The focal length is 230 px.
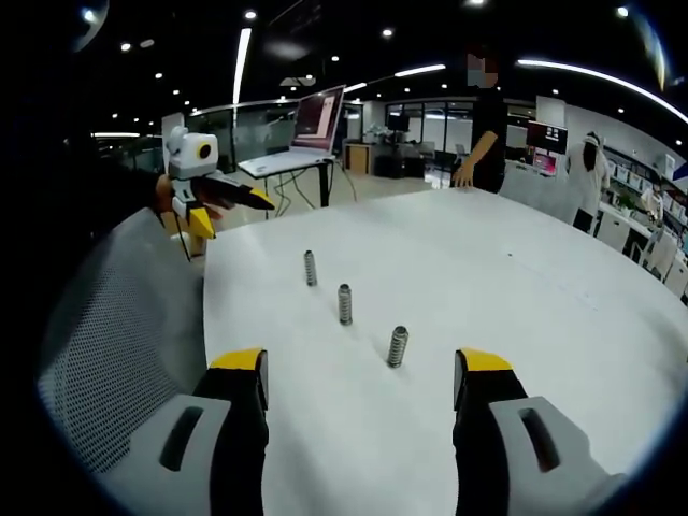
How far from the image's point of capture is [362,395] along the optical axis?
19.6 centimetres

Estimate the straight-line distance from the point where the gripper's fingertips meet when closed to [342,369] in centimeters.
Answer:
11.8

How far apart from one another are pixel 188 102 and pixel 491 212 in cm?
697.8

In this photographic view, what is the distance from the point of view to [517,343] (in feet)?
0.76

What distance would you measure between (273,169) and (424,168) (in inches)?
185.35

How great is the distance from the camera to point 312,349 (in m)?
0.25

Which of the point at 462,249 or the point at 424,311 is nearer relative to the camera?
the point at 424,311

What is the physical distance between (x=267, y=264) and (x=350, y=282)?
0.560 feet

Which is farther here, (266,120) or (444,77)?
(266,120)

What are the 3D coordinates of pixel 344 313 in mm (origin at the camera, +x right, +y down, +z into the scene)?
(-12, 72, 276)

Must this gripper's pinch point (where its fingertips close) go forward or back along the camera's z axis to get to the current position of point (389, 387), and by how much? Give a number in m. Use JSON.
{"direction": "forward", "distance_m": 0.077}

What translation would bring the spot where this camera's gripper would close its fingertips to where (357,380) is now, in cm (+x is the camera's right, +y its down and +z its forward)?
(0.0, 6.8, 8.7)

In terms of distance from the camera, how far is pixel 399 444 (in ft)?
0.48

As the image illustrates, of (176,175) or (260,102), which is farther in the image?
(260,102)

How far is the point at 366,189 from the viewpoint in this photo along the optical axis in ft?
12.49

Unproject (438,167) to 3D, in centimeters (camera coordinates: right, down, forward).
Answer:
(198.6, -207.7, 484.4)

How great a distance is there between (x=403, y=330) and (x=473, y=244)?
38.4cm

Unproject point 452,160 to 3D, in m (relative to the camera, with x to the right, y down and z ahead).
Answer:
(2.299, -2.214, 4.668)

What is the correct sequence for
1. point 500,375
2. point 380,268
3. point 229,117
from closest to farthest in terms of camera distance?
point 500,375 < point 380,268 < point 229,117

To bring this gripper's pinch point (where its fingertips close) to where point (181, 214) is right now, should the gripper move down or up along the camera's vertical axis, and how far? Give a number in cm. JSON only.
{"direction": "up", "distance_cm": 11.6}

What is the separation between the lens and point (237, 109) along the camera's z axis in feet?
14.63

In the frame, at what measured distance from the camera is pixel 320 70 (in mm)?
3992

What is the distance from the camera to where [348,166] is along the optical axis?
498.4 centimetres

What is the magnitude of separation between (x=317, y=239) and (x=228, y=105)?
6334mm

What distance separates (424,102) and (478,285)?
5.95 m

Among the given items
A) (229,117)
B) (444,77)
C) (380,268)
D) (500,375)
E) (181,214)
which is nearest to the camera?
(500,375)

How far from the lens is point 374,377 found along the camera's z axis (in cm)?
21.4
